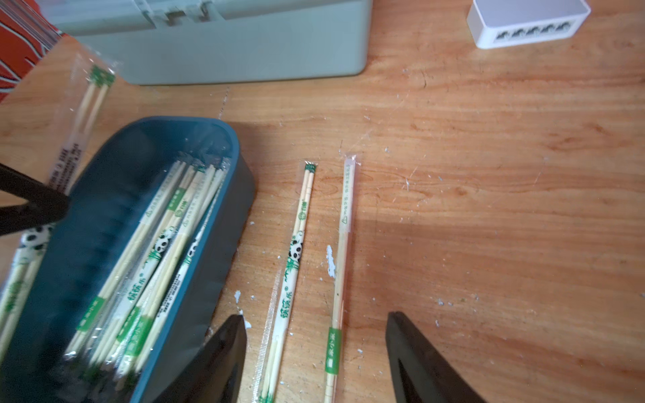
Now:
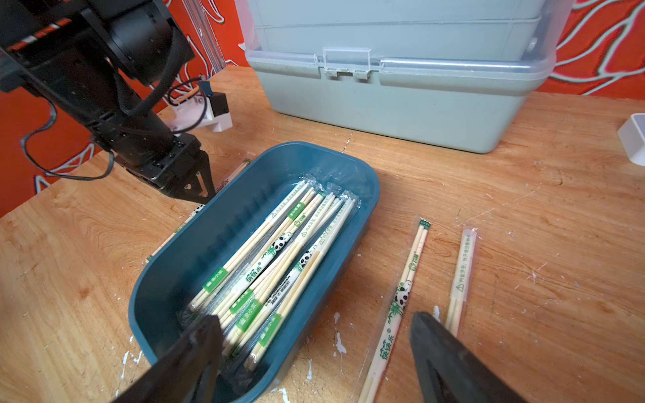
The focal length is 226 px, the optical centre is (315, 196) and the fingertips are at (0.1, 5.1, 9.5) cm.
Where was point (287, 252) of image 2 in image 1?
[172, 250]
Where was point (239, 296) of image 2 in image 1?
[125, 319]
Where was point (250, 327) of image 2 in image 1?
[144, 347]
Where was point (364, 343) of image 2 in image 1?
[266, 309]
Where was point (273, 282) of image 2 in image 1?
[161, 289]
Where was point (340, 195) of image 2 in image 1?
[221, 164]
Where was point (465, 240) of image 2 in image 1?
[346, 171]
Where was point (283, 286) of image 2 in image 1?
[173, 288]
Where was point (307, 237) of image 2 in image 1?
[190, 225]
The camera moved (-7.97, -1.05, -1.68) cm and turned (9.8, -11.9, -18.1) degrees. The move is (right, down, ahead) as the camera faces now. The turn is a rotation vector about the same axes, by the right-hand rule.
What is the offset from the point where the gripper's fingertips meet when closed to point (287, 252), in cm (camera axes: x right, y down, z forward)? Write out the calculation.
In image 1: (172, 250)
Lens distortion: small
Without the rotation = (172, 250) rotated by (-9.8, 11.9, 18.1) degrees = (212, 246)
Disparity in x = 212 - 287 = -75 px
Pixels from centre = 212 - 315 = -103 px
Depth = (focal length * move right - pixels from centre * move ahead) / disparity = (226 * (-7.97) - (-103) * (-1.68)) / (-75) = (-1801.22 - 173.04) / (-75) = -1974.26 / (-75) = 26.3 cm
Right of the camera ~ -3.3 cm
Down from the camera ~ 6.1 cm
From the fingertips = (right, down, depth) - fingertips = (-3.3, 6.1, 26.3) - (0.1, 5.1, 9.5) = (-3.4, 1.0, 16.8) cm
Between the fingers? no
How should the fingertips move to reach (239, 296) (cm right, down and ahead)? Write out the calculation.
In image 1: (125, 319)
Lens distortion: small
Without the rotation = (125, 319) rotated by (-9.8, 11.9, 18.1) degrees = (152, 293)
Disparity in x = 152 - 239 = -87 px
Pixels from centre = 152 - 315 = -163 px
Depth = (focal length * move right - pixels from centre * move ahead) / disparity = (226 * (-7.97) - (-163) * (-1.68)) / (-87) = (-1801.22 - 273.84) / (-87) = -2075.06 / (-87) = 23.9 cm
Right of the camera ~ -8.1 cm
Down from the camera ~ 9.8 cm
From the fingertips = (right, down, depth) - fingertips = (-8.1, 9.8, 23.9) - (0.1, 5.1, 9.5) = (-8.2, 4.7, 14.4) cm
Between the fingers? no
